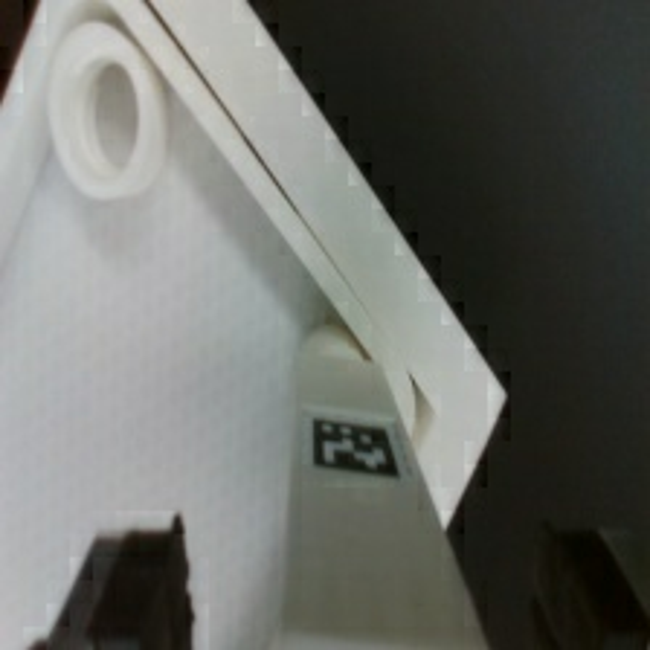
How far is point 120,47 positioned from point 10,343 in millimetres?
86

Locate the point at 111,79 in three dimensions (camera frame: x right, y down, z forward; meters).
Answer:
(-0.082, -0.051, 0.174)

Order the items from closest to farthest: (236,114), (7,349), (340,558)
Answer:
(340,558), (236,114), (7,349)

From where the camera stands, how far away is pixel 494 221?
0.646 feet

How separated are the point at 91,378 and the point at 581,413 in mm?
213

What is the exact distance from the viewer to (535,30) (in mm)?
191

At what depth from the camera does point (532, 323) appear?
0.203 m

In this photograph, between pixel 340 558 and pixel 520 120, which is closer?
pixel 340 558

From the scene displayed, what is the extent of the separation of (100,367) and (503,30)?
183mm

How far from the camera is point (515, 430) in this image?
20.7 centimetres

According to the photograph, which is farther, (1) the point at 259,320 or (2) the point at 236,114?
(1) the point at 259,320

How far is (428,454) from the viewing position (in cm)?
17.5

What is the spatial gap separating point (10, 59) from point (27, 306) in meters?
0.054

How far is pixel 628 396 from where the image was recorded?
0.687 feet

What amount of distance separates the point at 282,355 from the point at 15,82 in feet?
0.356

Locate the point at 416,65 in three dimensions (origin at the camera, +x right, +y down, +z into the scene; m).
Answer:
(0.036, -0.059, 0.188)

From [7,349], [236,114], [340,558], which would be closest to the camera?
[340,558]

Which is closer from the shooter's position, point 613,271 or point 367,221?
point 367,221

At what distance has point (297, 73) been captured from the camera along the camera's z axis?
184 mm

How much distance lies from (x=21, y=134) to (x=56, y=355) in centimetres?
5.0

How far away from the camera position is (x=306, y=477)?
9.9 cm

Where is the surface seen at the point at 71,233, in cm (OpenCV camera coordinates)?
(-10.2, -1.9, 18.2)

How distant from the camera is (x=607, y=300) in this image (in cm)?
20.4
